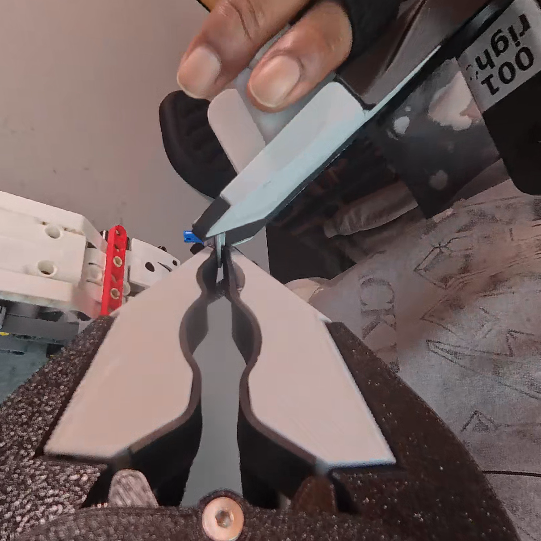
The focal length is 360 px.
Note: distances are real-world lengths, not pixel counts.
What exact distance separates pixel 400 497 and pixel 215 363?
0.736 ft

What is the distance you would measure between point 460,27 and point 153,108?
11.99 inches

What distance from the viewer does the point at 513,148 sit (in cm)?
19.1

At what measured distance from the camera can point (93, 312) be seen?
13.5 centimetres

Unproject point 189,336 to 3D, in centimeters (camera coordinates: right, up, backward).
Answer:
(-2.3, -1.8, -9.4)

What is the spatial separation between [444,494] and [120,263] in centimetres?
13.9

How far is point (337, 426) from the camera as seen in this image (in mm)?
70

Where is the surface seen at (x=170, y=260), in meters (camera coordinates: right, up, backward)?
(-0.055, 0.004, -0.186)

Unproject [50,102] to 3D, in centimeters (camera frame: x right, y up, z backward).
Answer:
(-17.1, 12.8, -26.1)

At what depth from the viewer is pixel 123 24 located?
14.94 inches

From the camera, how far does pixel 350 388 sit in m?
0.08

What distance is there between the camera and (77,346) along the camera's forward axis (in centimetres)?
8.0

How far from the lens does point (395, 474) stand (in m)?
0.06

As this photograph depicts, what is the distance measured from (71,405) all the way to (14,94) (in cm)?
27.4

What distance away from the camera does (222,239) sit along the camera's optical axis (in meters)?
0.14

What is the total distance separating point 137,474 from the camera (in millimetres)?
56

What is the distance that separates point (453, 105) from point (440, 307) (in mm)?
178
